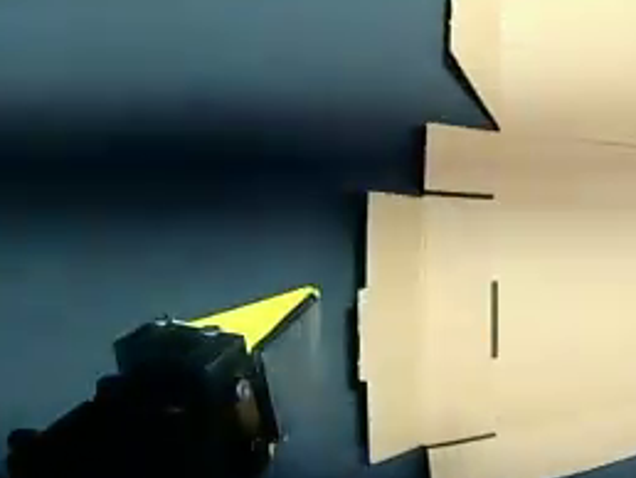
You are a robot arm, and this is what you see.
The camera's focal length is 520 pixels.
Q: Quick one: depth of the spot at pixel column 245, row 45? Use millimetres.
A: Approximately 256 mm
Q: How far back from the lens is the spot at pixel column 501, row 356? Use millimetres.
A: Approximately 273 mm
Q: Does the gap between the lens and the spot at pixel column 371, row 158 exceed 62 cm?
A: No
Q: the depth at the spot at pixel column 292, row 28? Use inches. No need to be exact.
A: Approximately 10 in
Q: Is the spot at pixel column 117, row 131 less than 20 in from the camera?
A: Yes
